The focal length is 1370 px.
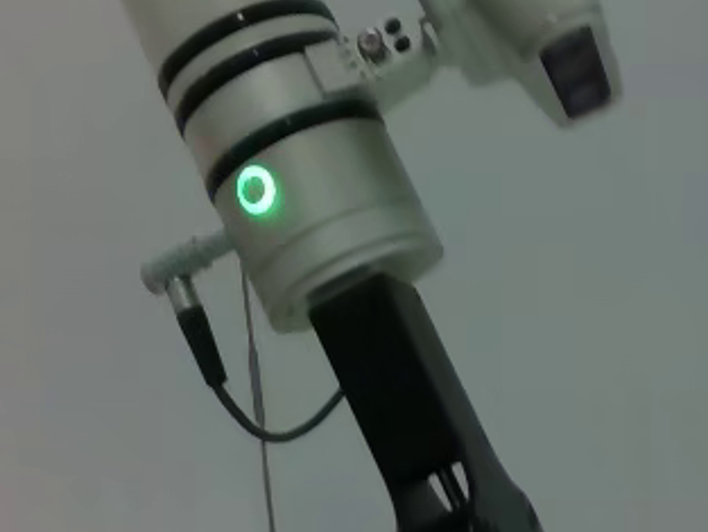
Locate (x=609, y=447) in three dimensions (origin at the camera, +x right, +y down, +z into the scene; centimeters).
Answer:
(16.2, 11.5, 85.7)

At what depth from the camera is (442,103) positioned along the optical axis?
831 millimetres

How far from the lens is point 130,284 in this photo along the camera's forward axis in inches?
31.53

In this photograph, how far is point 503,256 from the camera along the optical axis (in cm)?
84.1

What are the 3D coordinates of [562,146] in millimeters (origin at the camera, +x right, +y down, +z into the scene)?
(128, -74, 845)

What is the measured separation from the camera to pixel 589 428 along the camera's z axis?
85.4 centimetres

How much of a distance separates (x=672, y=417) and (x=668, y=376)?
0.088 feet

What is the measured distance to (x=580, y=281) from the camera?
85.0 centimetres

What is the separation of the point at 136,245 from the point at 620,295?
0.299m

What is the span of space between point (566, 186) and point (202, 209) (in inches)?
8.80

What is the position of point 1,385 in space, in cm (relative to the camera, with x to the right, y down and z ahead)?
(-19.9, 6.9, 79.0)

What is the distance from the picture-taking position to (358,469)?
2.714 ft

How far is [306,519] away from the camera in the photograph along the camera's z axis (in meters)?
0.822

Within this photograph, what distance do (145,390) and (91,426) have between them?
0.037m

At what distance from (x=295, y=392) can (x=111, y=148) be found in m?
0.176

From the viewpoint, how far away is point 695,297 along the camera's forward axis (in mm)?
865

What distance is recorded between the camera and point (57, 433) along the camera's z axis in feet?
2.612

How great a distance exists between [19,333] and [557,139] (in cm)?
34.0
